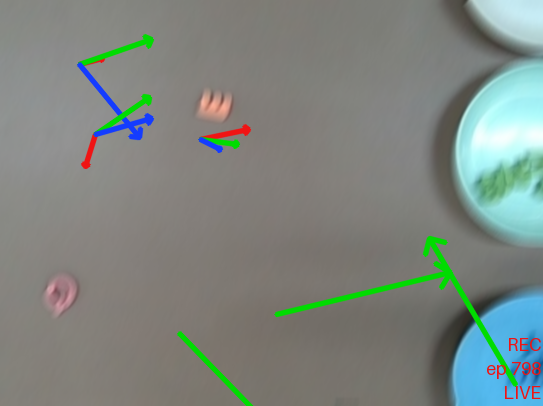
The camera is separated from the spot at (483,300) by 682 mm.
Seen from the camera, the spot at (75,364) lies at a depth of 617 mm.
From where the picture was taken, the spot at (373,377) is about 669 mm away.
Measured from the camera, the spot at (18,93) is 588 mm away.
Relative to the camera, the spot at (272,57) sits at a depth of 627 mm.
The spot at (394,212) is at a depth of 659 mm.
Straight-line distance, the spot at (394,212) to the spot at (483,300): 148 mm.
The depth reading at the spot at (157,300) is 626 mm.
